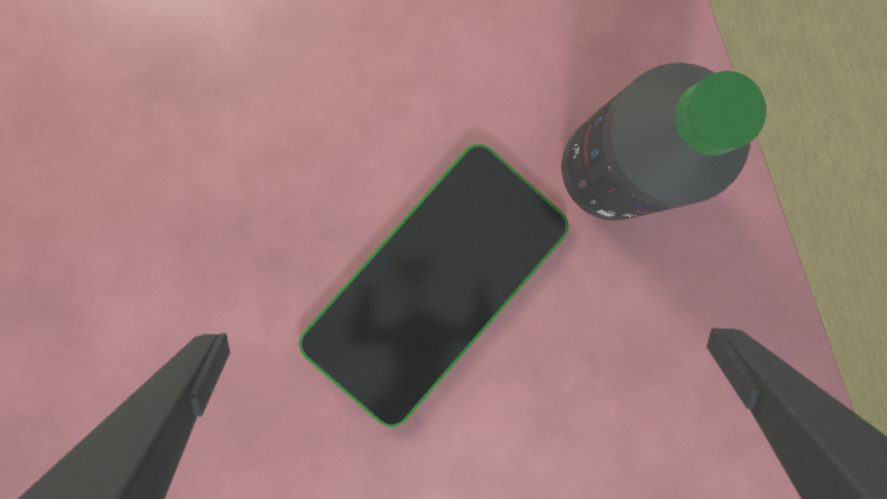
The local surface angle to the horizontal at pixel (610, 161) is 89°.
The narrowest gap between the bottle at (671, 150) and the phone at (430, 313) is 1 cm.
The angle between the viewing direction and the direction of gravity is 3°.
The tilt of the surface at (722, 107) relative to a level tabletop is 0°.
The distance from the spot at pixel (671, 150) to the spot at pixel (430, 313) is 16 cm.
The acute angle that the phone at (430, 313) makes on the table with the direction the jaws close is 48°.
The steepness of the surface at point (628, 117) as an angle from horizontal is 54°.
